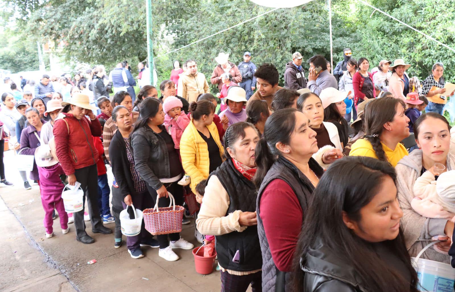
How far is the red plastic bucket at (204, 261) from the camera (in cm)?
360.5
